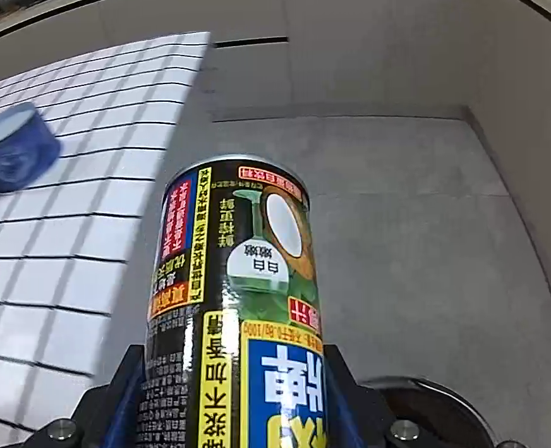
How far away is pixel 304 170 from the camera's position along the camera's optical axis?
1577mm

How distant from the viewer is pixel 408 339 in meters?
1.06

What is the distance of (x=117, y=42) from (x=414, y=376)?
1713 mm

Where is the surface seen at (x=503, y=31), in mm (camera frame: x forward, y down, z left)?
(1183, -752, -900)

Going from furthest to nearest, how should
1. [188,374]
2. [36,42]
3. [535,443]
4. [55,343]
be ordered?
[36,42] → [535,443] → [55,343] → [188,374]

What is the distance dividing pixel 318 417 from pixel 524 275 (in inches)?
54.84

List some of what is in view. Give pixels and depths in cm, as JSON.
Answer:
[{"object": "round dark bin", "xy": [433, 412], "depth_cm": 34.4}]

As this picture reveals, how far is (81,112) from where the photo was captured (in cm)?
36.7

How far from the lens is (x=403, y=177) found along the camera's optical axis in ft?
4.97

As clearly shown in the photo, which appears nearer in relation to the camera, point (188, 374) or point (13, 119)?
point (188, 374)

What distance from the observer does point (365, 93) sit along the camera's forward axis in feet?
5.60

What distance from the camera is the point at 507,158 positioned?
137.9cm

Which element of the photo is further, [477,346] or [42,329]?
[477,346]

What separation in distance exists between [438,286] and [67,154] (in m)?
1.15

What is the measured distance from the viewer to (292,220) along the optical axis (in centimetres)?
11.5

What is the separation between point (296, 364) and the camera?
8.8 cm

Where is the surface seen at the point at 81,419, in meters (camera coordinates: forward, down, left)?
(0.072, 0.044, 0.043)

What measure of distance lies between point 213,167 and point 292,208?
2.7cm
